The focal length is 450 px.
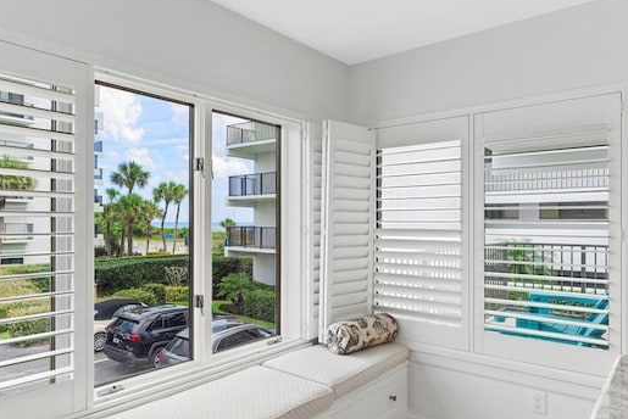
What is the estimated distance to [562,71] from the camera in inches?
102

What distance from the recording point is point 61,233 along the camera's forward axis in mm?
1710

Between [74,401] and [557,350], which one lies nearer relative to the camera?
[74,401]

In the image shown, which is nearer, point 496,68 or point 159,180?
point 159,180

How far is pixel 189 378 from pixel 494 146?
7.13ft

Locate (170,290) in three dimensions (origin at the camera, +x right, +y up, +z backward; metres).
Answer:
(-0.74, -0.42, -2.29)

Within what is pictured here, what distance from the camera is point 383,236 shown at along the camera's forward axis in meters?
3.23

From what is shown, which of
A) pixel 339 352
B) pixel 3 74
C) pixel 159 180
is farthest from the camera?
pixel 339 352

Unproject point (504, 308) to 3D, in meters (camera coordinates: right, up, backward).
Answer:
(1.12, -0.59, -2.75)

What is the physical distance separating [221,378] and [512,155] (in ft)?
6.79

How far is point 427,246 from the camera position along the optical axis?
3031mm

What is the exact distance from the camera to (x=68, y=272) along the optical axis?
68.4 inches

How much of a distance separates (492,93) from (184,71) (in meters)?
1.82

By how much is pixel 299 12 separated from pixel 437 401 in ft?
8.34

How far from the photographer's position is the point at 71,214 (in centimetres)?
174

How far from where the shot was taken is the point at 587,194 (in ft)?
8.17

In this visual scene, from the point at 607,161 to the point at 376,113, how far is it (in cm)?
144

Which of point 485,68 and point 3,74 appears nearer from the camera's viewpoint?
point 3,74

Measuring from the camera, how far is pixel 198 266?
7.88 ft

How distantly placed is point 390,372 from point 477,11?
7.20ft

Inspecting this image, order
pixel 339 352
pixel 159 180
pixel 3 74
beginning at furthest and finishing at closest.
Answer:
pixel 339 352
pixel 159 180
pixel 3 74

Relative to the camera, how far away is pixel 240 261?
2.71 metres

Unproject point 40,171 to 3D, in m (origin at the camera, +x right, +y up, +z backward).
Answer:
(-1.02, 0.14, -1.64)
